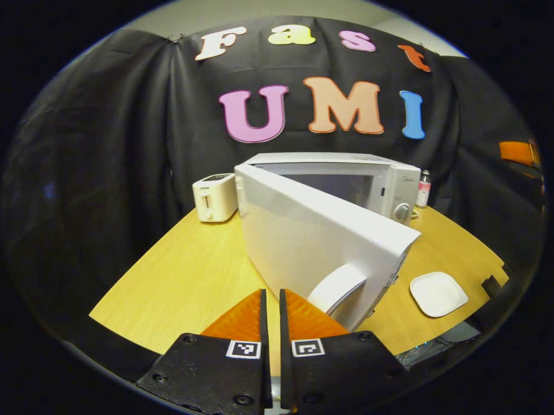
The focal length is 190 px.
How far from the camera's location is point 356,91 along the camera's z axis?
624 millimetres

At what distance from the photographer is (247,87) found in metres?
0.671

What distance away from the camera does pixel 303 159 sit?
383 mm

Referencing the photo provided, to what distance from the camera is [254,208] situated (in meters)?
0.292

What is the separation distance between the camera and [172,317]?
0.253 meters

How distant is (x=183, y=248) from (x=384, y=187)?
589mm

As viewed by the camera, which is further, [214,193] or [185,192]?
[185,192]

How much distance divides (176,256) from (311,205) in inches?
18.23

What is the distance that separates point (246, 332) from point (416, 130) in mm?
1070

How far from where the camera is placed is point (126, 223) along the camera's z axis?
54.3cm

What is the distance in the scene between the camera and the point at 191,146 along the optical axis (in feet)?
2.662

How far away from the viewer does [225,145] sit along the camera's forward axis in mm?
806

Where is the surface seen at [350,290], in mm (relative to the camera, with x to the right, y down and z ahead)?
(53, 68, 114)

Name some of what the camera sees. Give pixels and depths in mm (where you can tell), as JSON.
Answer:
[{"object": "wooden table", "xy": [178, 276], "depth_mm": 374}, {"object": "white toaster", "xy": [214, 197], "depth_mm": 622}, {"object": "white microwave", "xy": [363, 178]}]

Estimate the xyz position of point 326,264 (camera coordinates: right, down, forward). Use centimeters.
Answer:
(4.5, 5.9, 15.5)

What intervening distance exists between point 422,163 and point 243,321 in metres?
1.079

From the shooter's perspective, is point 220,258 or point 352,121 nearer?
point 220,258

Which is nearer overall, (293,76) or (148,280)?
(148,280)
